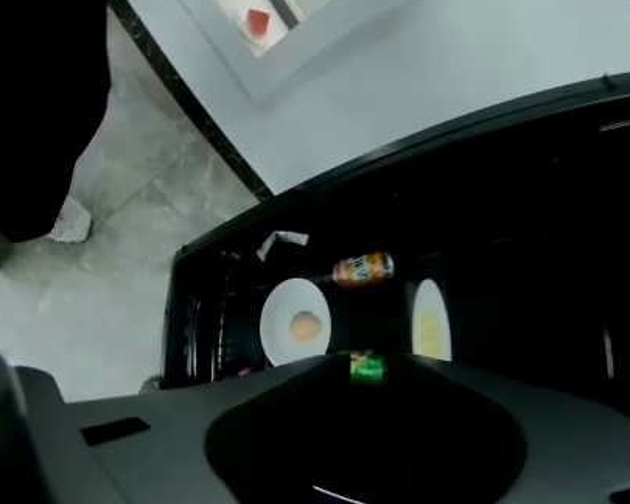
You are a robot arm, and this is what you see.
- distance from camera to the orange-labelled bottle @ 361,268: 44.3 centimeters
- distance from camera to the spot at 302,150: 72.8 centimeters
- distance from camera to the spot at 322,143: 68.7 centimeters
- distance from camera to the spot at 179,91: 70.2 centimeters
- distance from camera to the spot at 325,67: 51.6 centimeters
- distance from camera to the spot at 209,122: 76.4 centimeters
